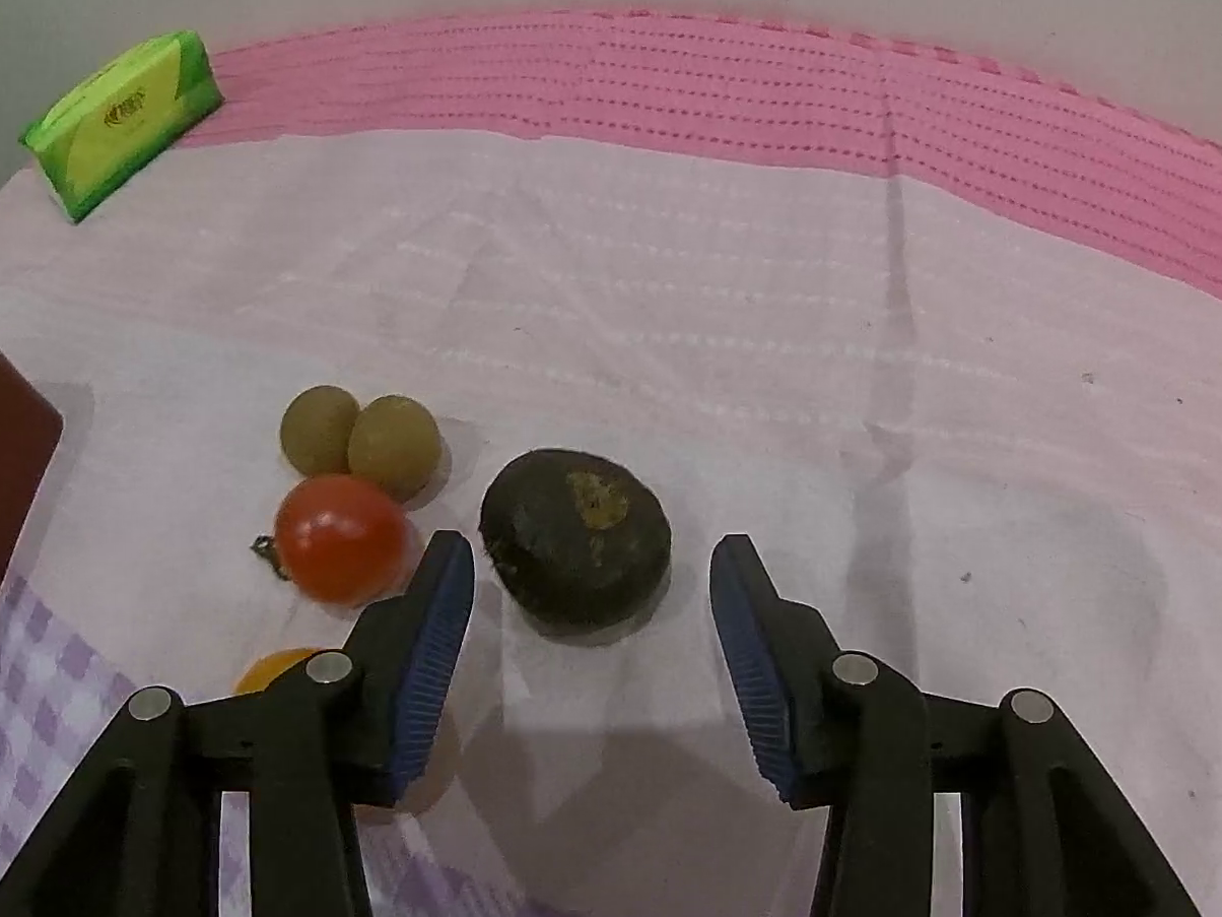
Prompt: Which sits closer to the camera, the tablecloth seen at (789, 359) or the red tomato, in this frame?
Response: The nearer one is the red tomato.

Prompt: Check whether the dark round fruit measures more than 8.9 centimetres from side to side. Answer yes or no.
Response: No

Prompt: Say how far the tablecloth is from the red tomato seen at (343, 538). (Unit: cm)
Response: ~12.4 centimetres

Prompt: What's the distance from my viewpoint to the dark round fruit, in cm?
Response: About 11.6 centimetres.

